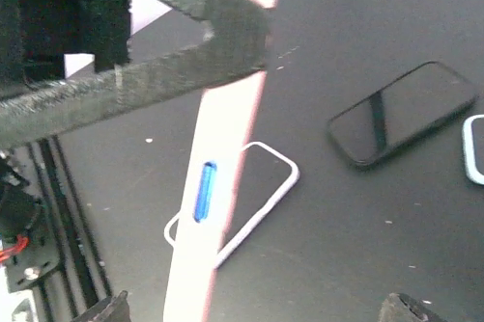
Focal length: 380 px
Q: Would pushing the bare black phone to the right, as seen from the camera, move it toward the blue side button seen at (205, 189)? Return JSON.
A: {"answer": "no"}
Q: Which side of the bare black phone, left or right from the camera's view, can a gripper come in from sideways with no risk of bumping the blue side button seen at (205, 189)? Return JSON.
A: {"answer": "right"}
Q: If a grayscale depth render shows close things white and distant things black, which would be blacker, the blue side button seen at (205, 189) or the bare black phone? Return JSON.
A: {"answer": "the bare black phone"}
